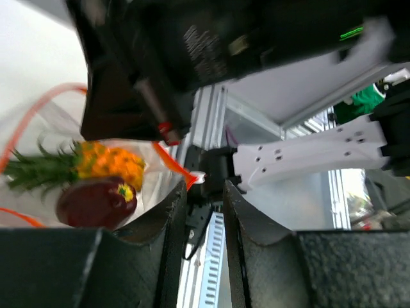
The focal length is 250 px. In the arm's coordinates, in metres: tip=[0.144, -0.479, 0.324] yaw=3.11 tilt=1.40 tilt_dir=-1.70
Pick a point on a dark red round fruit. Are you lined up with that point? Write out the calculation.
Dark red round fruit: pixel (95, 202)
Spot straight below the gripper: (103, 243)
Offset right in the picture ~ -0.039 m
Offset up in the picture ~ 0.022 m
Picture right, in the arm's axes = (cos(yaw), sin(yaw)) = (cos(3.11), sin(3.11)) = (-1.000, 0.032)
Picture up, in the arm's axes = (-sin(yaw), cos(yaw)) = (-0.032, -1.000)
Move = offset right * picture right + offset up * picture up = -0.039 * (-1.000, 0.032) + 0.022 * (-0.032, -1.000) = (0.038, -0.023) m
Target = tip + move = (0.144, -0.479) + (0.038, -0.023) = (0.182, -0.502) m
Distance to move = sqrt(0.038**2 + (-0.023)**2) = 0.044 m
Lined up (within 0.02 m)? 0.044 >= 0.02, so no
